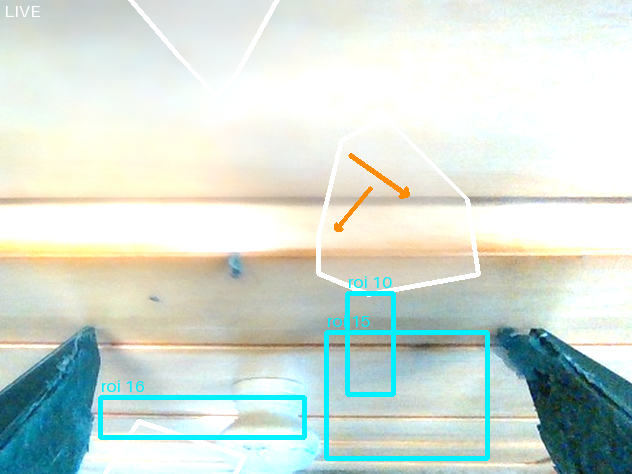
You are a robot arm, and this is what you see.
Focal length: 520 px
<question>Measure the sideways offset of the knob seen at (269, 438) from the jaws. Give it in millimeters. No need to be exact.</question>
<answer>left 6</answer>
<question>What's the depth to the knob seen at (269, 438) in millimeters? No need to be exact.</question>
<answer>111</answer>
